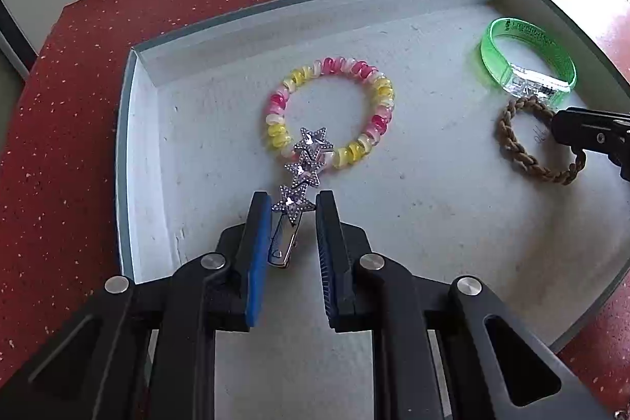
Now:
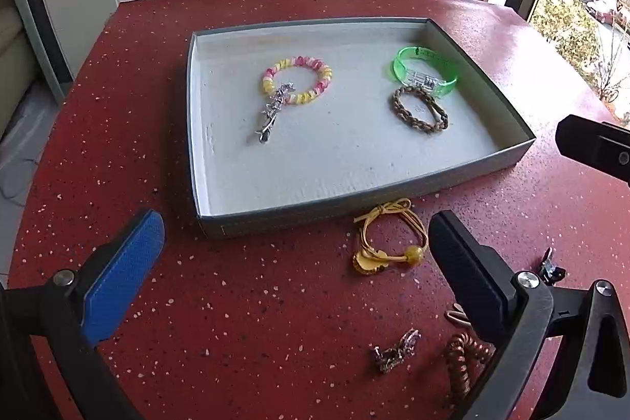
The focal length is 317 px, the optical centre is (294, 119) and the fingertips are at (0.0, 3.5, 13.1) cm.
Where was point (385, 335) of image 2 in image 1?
out of view
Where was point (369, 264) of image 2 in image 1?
out of view
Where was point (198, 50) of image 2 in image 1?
[148, 72]
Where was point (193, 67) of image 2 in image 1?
[137, 111]
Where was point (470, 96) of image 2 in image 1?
[590, 96]
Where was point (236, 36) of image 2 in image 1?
[210, 36]
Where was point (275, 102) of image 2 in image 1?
[297, 180]
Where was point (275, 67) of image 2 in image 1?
[285, 88]
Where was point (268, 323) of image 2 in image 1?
out of view
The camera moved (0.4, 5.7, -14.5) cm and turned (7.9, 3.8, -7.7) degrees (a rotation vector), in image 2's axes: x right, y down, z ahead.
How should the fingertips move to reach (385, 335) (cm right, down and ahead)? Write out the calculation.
In image 1: out of view, so can't triangulate
Depth ≈ 15.8 cm
Right of the camera ≈ 5.7 cm
Down from the camera ≈ 13.4 cm
From the fingertips = (right, down, depth) - fingertips = (5.7, 13.4, 15.8) - (0.0, 3.5, 13.1) = (5.7, 9.9, 2.7) cm
Would closing now pinch that exact spot? no
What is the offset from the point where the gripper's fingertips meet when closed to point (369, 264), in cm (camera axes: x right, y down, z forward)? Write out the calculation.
In image 1: out of view, so can't triangulate
Depth ≈ 18.5 cm
Right of the camera ≈ 4.8 cm
Down from the camera ≈ 9.3 cm
From the fingertips = (right, down, depth) - fingertips = (4.8, 9.3, 18.5) - (0.0, 3.5, 13.1) = (4.8, 5.8, 5.4) cm
Would closing now pinch that exact spot? no
